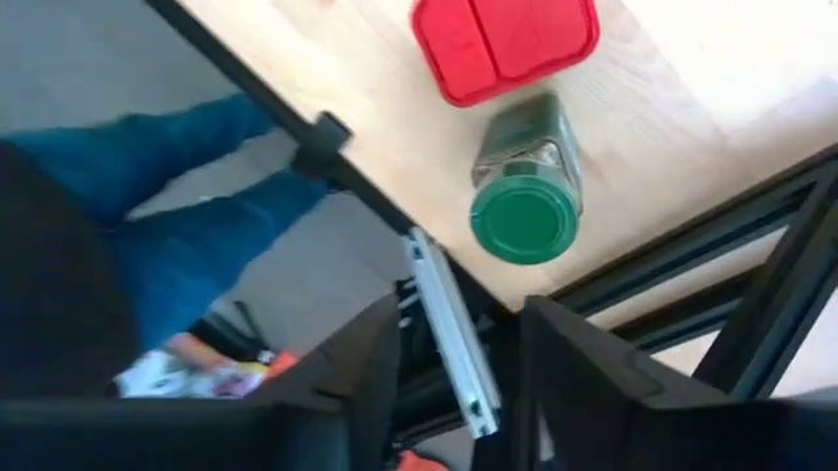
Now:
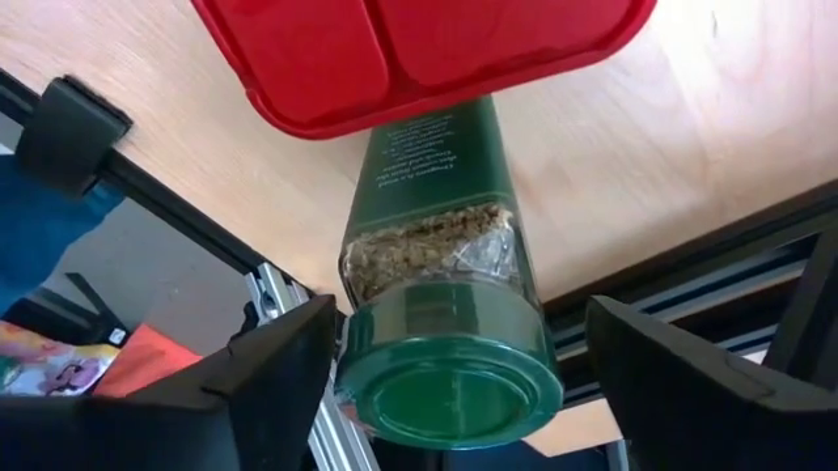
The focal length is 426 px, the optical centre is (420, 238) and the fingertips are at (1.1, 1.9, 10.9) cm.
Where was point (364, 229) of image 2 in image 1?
[486, 159]
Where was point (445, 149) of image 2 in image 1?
[528, 123]
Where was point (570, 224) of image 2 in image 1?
[624, 187]
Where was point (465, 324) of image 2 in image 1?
[530, 173]
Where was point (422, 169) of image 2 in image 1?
[516, 131]
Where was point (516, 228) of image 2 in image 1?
[559, 150]
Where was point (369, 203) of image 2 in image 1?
[490, 146]
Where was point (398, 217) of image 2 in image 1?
[503, 151]
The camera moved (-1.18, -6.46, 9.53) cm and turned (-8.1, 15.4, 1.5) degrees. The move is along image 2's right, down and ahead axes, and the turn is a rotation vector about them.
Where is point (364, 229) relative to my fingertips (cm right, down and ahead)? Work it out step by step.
In image 1: (486, 159)
Lens distortion: small
Without the rotation = (486, 159) rotated by (8.1, -15.4, -1.5) degrees = (368, 95)
Parallax in y = 95 − 229 = -134 px
Pixels from centre = 95 − 238 = -143 px
Depth = (focal length × move down − pixels from centre × move ahead) ÷ parallax = (426 × (-6.46) − (-143) × 9.53) ÷ (-134) = (-2751.96 − (-1362.79)) ÷ (-134) = -1389.17 ÷ (-134) = 10.4 cm
Right of the camera = (x − centre x) × depth ÷ focal length = (364 − 420) × 10.4 ÷ 426 = -1.4 cm
Down from the camera = (y − centre y) × depth ÷ focal length = (229 − 238) × 10.4 ÷ 426 = -0.2 cm
From the fingertips = (right, down, depth) − fingertips = (-1.4, -0.2, 10.4) − (1.1, 1.9, 10.9) = (-2.5, -2.1, -0.5) cm
Would closing now pinch that exact spot? no
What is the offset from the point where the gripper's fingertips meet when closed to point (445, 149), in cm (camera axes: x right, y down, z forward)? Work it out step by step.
In image 1: (528, 123)
Lens distortion: small
Without the rotation = (528, 123) rotated by (8.1, -15.4, -1.5) degrees = (410, 58)
Parallax in y = 58 − 149 = -91 px
Pixels from centre = 58 − 238 = -180 px
Depth = (focal length × move down − pixels from centre × move ahead) ÷ parallax = (426 × (-6.46) − (-180) × 9.53) ÷ (-91) = (-2751.96 − (-1715.4)) ÷ (-91) = -1036.56 ÷ (-91) = 11.4 cm
Right of the camera = (x − centre x) × depth ÷ focal length = (445 − 420) × 11.4 ÷ 426 = 0.7 cm
Down from the camera = (y − centre y) × depth ÷ focal length = (149 − 238) × 11.4 ÷ 426 = -2.4 cm
From the fingertips = (right, down, depth) − fingertips = (0.7, -2.4, 11.4) − (1.1, 1.9, 10.9) = (-0.4, -4.3, 0.5) cm
Would closing now pinch that exact spot? no
